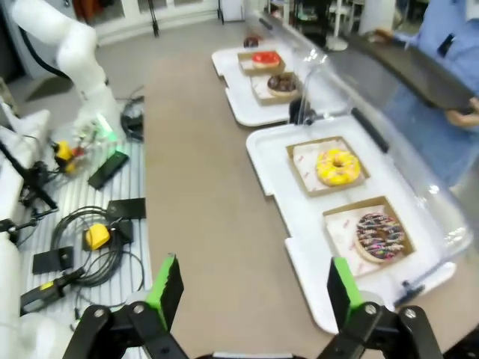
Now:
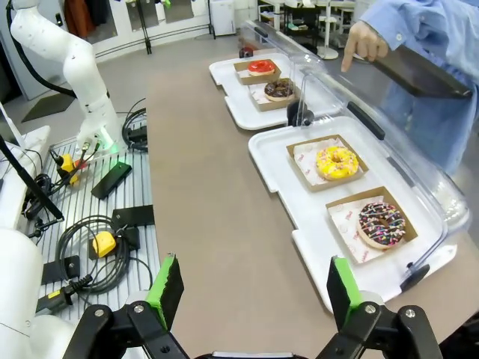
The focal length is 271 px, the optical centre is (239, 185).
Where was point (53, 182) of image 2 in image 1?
[51, 169]
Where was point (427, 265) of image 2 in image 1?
[423, 285]
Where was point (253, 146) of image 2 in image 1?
[251, 145]
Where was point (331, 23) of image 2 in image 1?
[342, 15]
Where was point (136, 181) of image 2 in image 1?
[133, 172]
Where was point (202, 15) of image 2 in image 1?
[211, 0]
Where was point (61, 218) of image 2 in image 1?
[56, 209]
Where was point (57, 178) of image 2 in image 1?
[55, 165]
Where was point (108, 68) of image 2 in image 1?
[114, 50]
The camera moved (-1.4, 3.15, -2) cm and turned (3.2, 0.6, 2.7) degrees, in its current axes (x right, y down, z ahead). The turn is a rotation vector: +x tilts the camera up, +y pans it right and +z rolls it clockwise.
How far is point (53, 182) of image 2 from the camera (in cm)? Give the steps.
In image 1: (51, 169)
Lens distortion: too large to triangulate
Depth ~ 81.1 cm
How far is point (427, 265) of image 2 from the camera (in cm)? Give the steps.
In image 1: (423, 285)
Lens distortion: too large to triangulate
Depth ~ 33.7 cm
